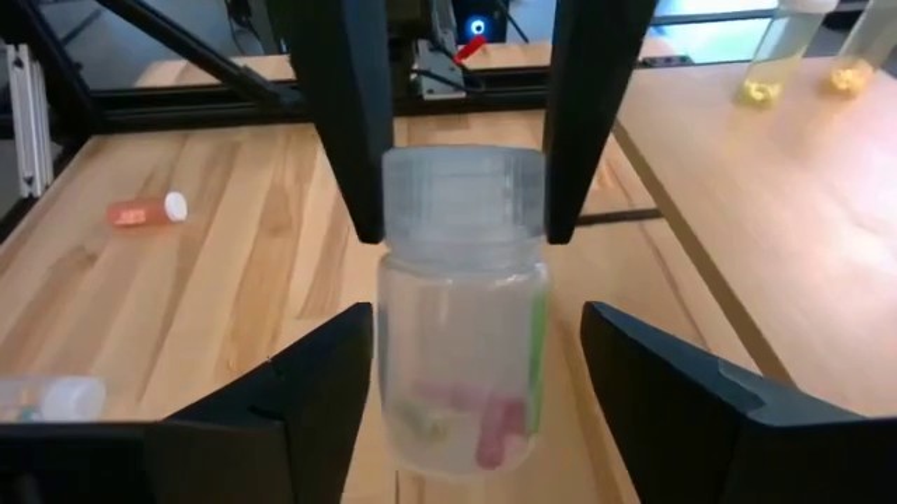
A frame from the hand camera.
<question>Against the white cap at (73, 399), is the small white-capped bottle at (463, 280) farther from or nearer to the camera? Reply farther or closer.</question>
<answer>Closer.</answer>
<question>Which way must the small white-capped bottle at (463, 280) move to reach the white cap at (73, 399), left or right?</question>
<answer>Left.</answer>
<question>Is the gripper opening of 0.043m wide enough to fit around the small white-capped bottle at (463, 280)? Return a boolean.</question>
<answer>True</answer>
